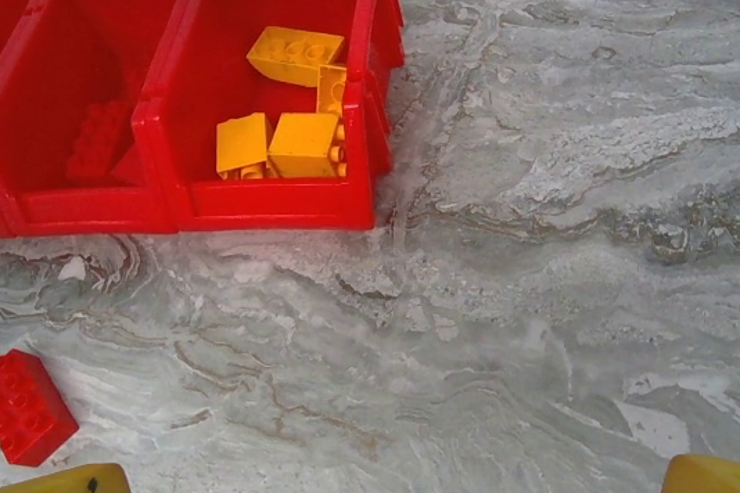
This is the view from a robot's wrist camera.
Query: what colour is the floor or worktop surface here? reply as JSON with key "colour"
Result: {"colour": "grey"}
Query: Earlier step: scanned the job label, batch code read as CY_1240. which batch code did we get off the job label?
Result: CY_1240
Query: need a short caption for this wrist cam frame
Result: Toy bricks and sorting bins
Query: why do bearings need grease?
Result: Grease cuts friction and wear between the moving parts and helps keep out dirt and moisture.
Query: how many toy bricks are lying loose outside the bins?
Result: just one
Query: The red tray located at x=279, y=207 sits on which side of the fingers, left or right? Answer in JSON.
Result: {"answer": "left"}
